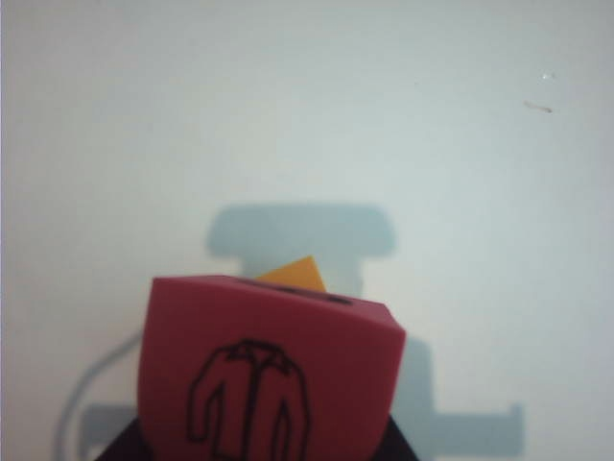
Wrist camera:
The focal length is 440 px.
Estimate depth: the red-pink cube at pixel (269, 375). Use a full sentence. Relative to the camera, the red-pink cube at pixel (269, 375) sits at a depth of 8.1 centimeters.
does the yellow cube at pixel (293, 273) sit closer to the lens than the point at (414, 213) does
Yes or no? Yes
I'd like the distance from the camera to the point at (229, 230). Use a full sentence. The camera sees the point at (229, 230) at a depth of 21.0 centimeters.
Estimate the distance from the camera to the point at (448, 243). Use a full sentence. The z-distance from the camera to the point at (448, 243) is 20.2 centimeters.
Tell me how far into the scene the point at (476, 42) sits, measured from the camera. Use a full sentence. The camera is separated from the point at (476, 42) by 22.5 centimeters.
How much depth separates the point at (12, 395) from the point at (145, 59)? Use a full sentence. Seen from the camera, the point at (145, 59) lies further off than the point at (12, 395) by about 3.6 centimeters.
